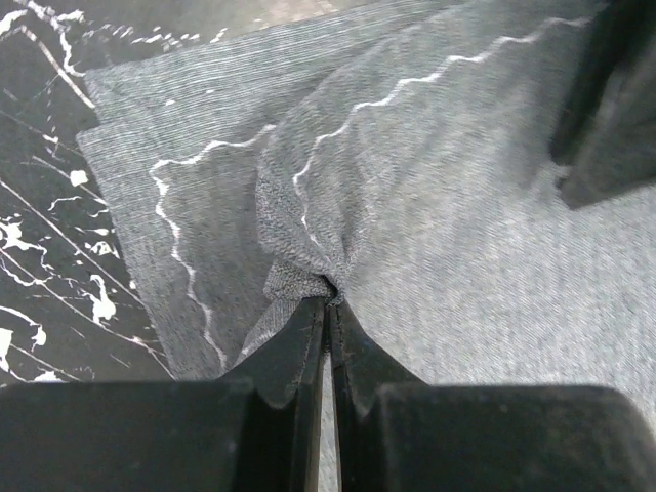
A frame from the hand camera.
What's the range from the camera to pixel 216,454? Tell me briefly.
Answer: Approximately 3.2 centimetres.
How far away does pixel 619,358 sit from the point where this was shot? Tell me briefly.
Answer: 22.3 centimetres from the camera.
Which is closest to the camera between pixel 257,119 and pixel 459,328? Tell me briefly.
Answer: Pixel 257,119, it seems.
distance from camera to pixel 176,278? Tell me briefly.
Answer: About 19.0 centimetres from the camera.
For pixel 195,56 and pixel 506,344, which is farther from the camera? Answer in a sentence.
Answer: The more distant is pixel 506,344.
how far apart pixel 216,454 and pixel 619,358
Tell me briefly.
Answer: Best guess: 25.1 centimetres.
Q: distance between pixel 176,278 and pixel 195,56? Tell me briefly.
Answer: About 9.0 centimetres, straight-line.
